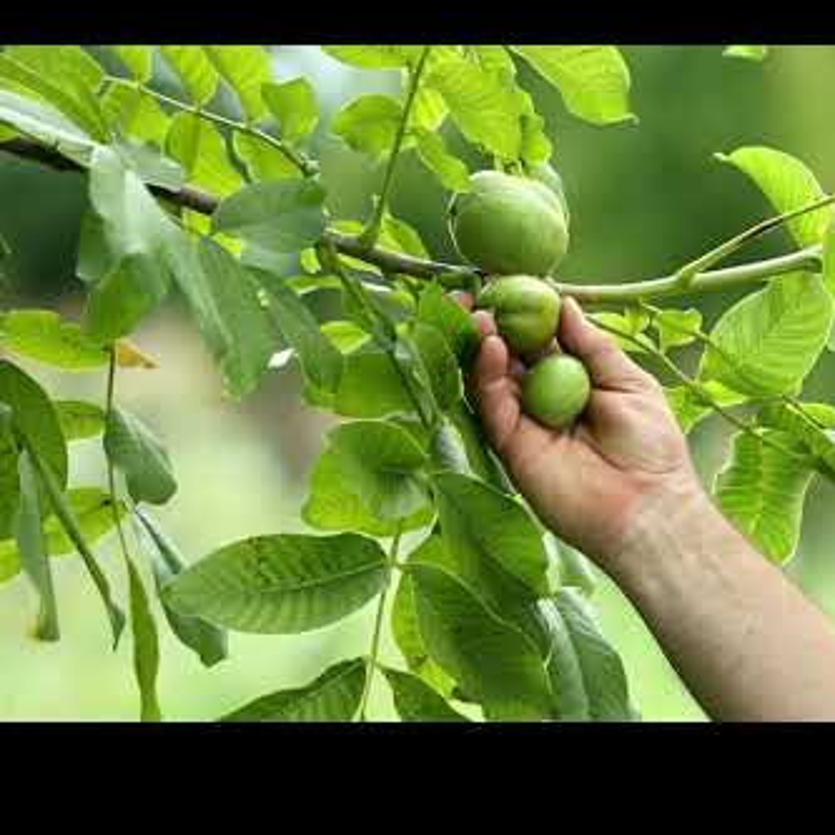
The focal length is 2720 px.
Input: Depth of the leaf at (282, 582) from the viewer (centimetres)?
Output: 109.2
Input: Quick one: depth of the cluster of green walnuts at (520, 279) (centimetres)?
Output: 115.9
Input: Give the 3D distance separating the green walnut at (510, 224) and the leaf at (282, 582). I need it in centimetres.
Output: 19.2
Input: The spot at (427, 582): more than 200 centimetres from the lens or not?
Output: nope
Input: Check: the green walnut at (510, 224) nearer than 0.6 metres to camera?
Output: nope
